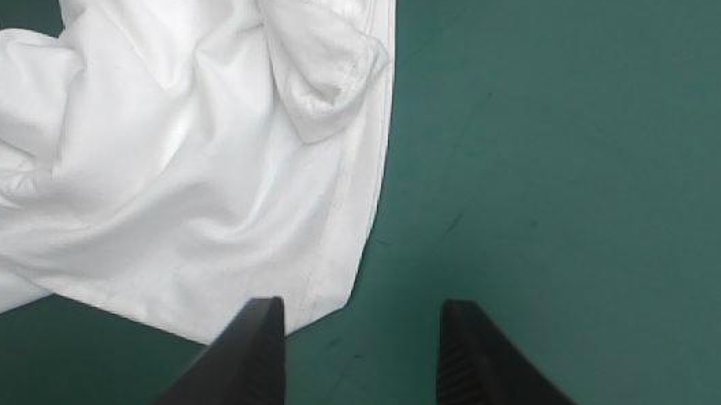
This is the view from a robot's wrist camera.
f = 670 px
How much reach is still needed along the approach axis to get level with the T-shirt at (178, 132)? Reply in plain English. 22.9 cm more.
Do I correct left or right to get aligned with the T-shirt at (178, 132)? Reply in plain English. I'm going with left.
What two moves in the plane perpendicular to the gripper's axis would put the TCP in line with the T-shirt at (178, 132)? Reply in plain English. The gripper should go 9.2 cm left and 3.2 cm down.
